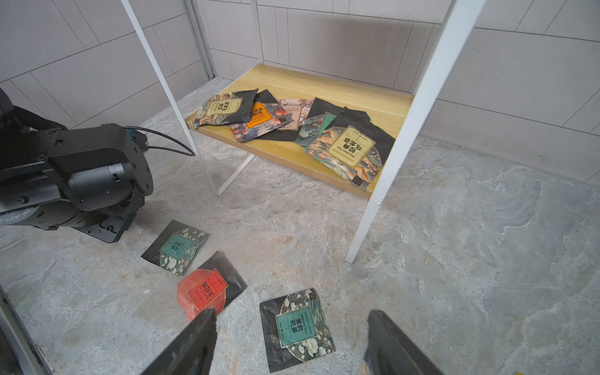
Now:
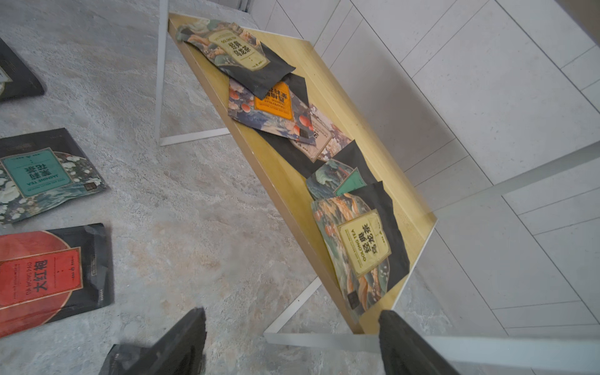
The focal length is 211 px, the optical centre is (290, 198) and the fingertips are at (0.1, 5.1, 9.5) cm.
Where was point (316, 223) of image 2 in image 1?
[312, 157]
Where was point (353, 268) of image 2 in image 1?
[348, 165]
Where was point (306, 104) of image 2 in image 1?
[276, 102]
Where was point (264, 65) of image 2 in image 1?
[240, 103]
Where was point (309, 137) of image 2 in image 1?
[287, 118]
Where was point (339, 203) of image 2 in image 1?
[321, 138]
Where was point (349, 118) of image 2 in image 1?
[311, 86]
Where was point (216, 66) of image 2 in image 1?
[219, 124]
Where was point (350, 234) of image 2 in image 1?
[337, 149]
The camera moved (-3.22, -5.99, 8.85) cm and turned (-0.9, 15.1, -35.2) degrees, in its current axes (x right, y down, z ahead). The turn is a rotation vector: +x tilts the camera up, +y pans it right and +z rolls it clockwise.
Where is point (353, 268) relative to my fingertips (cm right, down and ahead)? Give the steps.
In image 1: (348, 165)
Lens distortion: small, but non-square pixels can throw off triangulation
Depth by eye ≈ 15.1 cm
Right of the camera ≈ 4.5 cm
Down from the camera ≈ 4.7 cm
Offset = (right, down, depth) - fingertips = (4.5, 4.7, 15.1) - (0.1, 5.1, 9.5) = (4.4, -0.4, 5.6) cm
Would the fingertips close on that exact spot? no
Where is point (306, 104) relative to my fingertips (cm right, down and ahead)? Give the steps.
In image 1: (276, 102)
Lens distortion: small, but non-square pixels can throw off triangulation
Depth by eye ≈ 21.5 cm
Right of the camera ≈ 1.6 cm
Down from the camera ≈ -8.9 cm
Offset = (right, down, depth) - fingertips = (1.6, -8.9, 21.5) - (0.1, 5.1, 9.5) = (1.5, -14.0, 12.0) cm
Would the fingertips close on that exact spot? no
